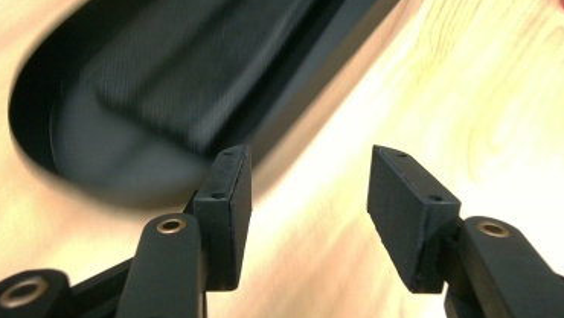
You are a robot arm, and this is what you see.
Measured from the camera, pixel (x=113, y=230) is 16.6 cm away.
Pixel (x=255, y=90) has a depth from the camera of 19.3 cm.
Checking pixel (x=35, y=219) against pixel (x=95, y=285), the one with less depth is pixel (x=95, y=285).
The distance between the lens and pixel (x=458, y=98) is 18.7 cm.
